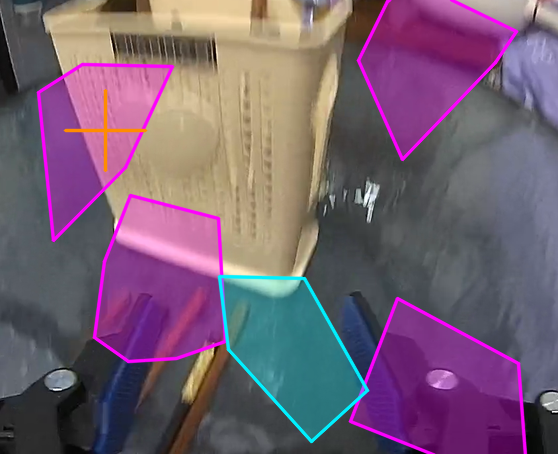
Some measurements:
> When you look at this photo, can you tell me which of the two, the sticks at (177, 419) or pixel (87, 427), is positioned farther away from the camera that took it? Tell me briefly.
Depth comparison of the sticks at (177, 419) and pixel (87, 427): the farther is the sticks at (177, 419).
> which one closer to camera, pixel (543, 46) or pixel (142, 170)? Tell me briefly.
Checking pixel (543, 46) against pixel (142, 170), the one with less depth is pixel (142, 170).
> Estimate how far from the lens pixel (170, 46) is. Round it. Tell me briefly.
The estimated depth of pixel (170, 46) from the camera is 0.15 m.
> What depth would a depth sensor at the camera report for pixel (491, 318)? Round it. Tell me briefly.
The estimated depth of pixel (491, 318) from the camera is 0.23 m.
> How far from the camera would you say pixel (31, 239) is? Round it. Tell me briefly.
In camera coordinates, pixel (31, 239) has a depth of 0.27 m.
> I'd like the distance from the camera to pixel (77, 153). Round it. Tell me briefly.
Pixel (77, 153) has a depth from the camera of 0.35 m.
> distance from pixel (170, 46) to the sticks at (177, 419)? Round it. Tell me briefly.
A straight line from pixel (170, 46) to the sticks at (177, 419) would be 0.18 m long.
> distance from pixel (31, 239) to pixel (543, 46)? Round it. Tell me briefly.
As the crow flies, pixel (31, 239) to pixel (543, 46) is 0.81 m.
